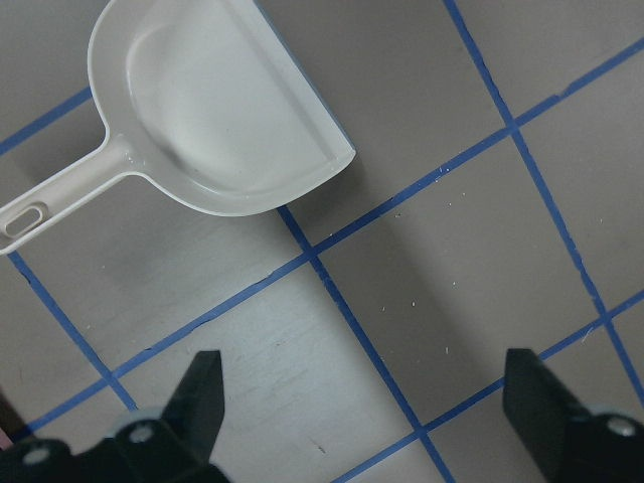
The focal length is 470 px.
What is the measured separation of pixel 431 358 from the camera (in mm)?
506

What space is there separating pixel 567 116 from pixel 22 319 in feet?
1.885

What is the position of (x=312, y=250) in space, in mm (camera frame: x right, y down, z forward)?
(-18, 10, 472)

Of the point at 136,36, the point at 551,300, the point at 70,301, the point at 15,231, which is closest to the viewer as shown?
the point at 15,231

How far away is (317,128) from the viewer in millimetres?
449

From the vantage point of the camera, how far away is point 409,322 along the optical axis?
0.496 metres

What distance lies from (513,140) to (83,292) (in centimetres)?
45.1

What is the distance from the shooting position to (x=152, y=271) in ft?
1.506

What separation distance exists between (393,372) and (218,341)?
0.187m

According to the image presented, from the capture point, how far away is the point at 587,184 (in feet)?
1.608

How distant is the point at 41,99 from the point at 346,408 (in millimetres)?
422

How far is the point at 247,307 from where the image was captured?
47.5 centimetres

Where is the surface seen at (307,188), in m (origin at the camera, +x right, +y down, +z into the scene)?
(-0.021, -0.047, 0.428)

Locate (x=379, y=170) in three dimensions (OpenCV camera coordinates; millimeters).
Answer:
(49, -69, 465)

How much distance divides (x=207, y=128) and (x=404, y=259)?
0.231 metres

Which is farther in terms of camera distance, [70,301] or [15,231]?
[70,301]

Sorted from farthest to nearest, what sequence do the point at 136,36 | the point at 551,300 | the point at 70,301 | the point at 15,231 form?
the point at 551,300 > the point at 70,301 > the point at 136,36 > the point at 15,231

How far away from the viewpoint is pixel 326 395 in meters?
0.500

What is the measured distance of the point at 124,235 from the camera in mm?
450

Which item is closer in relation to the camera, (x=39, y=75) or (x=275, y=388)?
(x=39, y=75)

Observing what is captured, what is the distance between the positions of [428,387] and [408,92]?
1.019 feet

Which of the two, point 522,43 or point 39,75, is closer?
point 39,75

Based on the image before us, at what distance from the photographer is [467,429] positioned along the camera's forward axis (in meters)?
0.525
